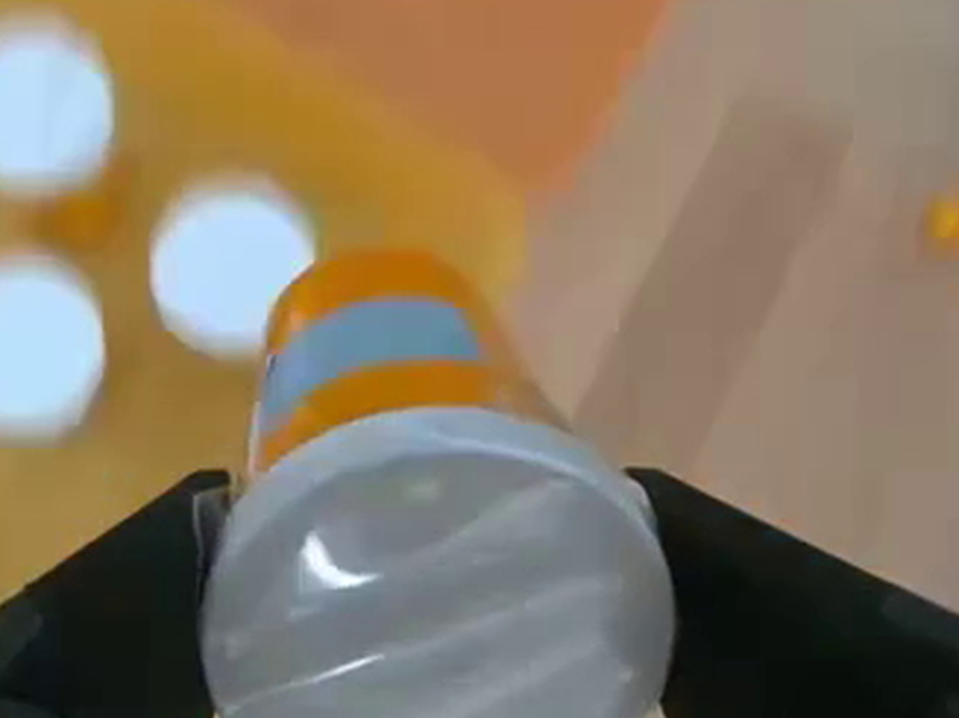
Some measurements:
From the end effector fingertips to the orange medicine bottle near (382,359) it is 2.1 cm.
